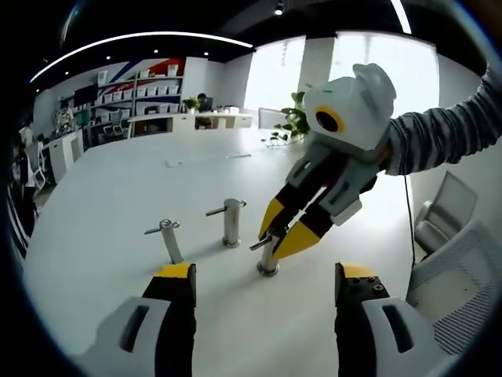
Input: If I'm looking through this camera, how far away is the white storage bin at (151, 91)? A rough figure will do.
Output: 3373 mm
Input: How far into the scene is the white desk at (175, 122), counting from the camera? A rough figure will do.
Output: 2369 mm
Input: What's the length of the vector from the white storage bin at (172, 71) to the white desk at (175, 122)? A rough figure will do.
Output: 2960 mm
